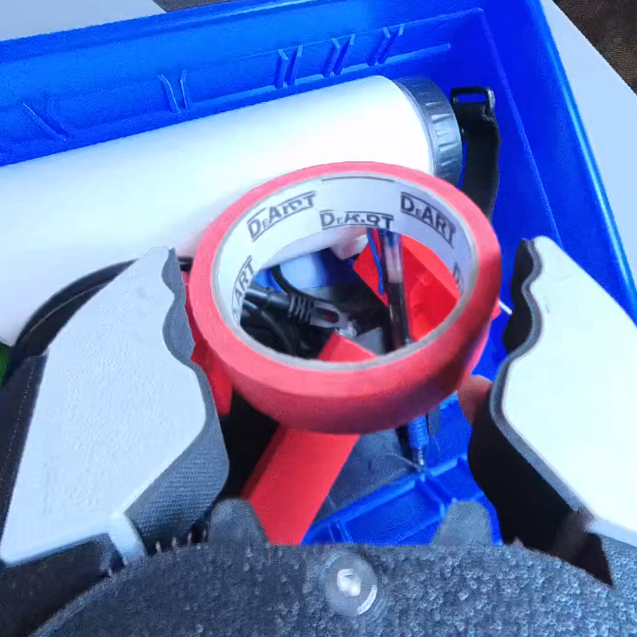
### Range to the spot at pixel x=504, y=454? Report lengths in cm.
The depth is 7.0 centimetres.

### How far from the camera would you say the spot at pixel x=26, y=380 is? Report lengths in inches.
About 3.4 inches from the camera.

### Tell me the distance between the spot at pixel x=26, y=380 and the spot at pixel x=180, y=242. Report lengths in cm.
That's roughly 9.5 centimetres.

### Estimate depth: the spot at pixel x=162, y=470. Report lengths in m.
It's roughly 0.070 metres from the lens.

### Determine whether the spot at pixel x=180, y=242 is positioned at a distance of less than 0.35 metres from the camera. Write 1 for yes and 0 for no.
1

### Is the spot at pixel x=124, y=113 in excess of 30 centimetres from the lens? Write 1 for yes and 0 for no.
0

